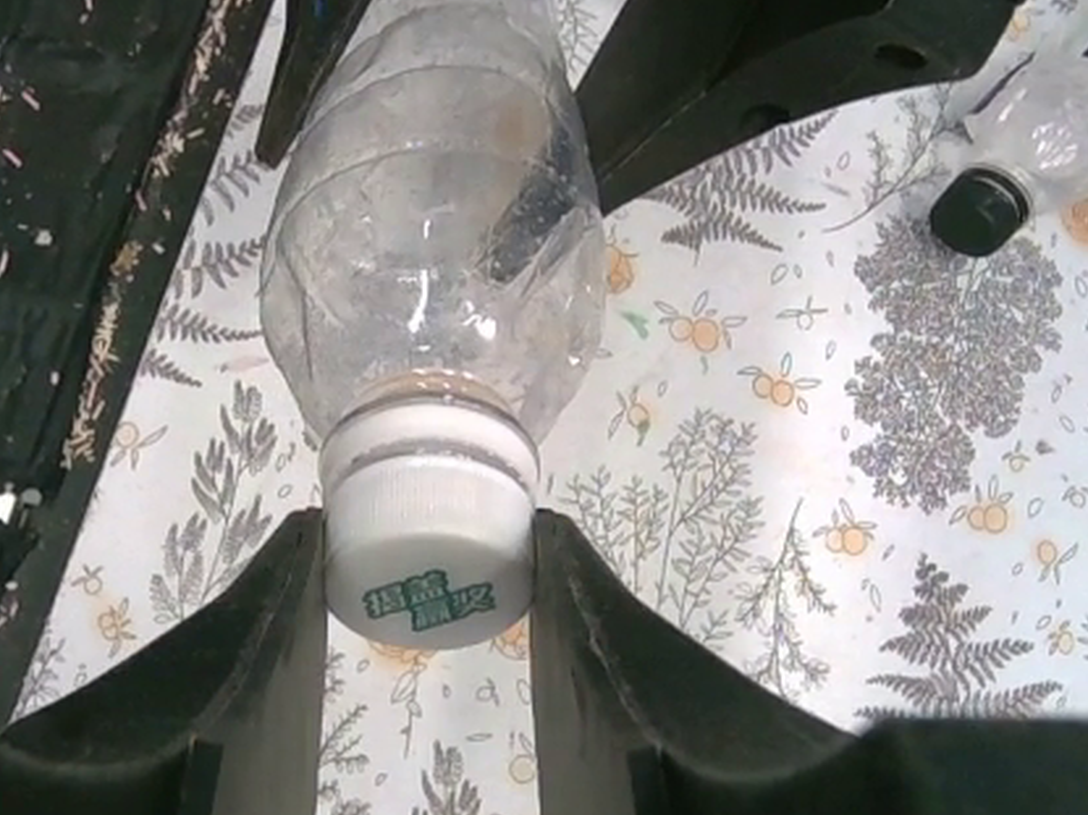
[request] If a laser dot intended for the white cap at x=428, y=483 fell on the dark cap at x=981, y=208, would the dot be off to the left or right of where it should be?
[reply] right
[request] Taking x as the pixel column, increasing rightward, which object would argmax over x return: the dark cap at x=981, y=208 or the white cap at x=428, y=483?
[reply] the dark cap
